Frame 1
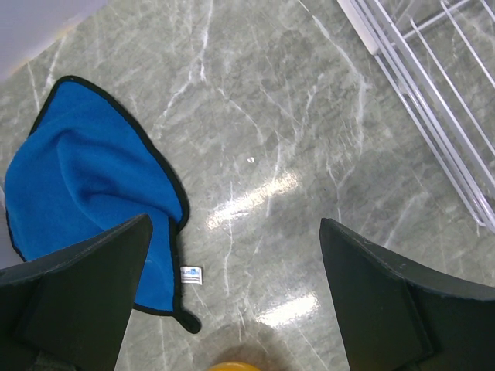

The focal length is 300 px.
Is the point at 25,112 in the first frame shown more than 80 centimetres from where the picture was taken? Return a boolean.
False
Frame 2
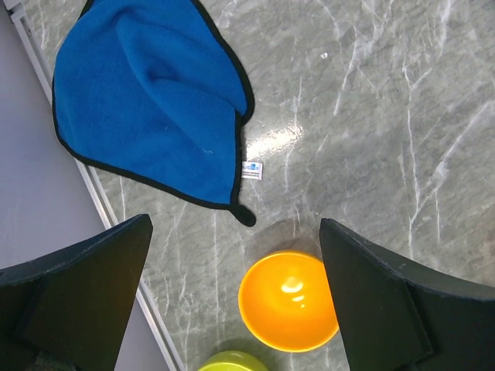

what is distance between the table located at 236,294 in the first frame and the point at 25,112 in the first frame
37.6 centimetres
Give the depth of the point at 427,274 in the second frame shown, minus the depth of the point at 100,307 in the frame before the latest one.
-2.1 centimetres
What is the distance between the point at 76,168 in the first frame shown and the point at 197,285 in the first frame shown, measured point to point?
19.7 centimetres
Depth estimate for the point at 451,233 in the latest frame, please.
33.5 centimetres
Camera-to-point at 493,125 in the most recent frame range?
31.5 centimetres
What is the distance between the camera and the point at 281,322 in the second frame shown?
34.7 centimetres
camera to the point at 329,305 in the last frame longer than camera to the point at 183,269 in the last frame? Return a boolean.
False
